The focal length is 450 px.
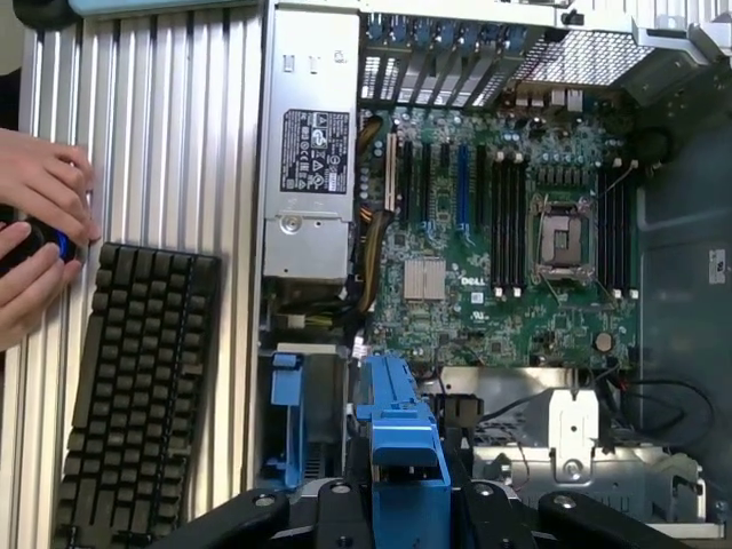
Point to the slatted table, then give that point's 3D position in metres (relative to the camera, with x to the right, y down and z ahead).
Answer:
(150, 137), at (-0.243, -0.161, 0.505)

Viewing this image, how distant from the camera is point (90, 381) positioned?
0.454m

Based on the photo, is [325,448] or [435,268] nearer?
[325,448]

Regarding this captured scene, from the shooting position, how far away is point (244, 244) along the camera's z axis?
19.82 inches

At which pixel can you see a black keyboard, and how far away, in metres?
(132, 390), 0.461 metres

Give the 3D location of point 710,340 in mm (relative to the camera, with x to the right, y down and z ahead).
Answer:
(315, 55, 406)

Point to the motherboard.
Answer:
(503, 240)

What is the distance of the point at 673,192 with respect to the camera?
0.463 metres

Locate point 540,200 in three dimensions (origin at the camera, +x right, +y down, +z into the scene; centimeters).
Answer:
(19.7, -8.9, 50.5)

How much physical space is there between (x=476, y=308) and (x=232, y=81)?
37.6cm

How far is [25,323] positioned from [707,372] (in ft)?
2.182

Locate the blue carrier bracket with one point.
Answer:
(400, 447)

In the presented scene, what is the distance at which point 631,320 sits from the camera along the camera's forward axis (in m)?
0.507

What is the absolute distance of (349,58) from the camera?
0.349m

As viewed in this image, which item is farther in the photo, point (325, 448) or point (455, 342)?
point (455, 342)

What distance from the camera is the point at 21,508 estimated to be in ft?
1.552

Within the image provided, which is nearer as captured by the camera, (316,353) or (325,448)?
(316,353)

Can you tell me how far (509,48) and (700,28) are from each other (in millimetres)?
157

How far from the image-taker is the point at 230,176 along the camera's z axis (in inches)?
19.94

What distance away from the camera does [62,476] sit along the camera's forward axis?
1.566ft

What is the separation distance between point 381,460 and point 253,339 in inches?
9.40
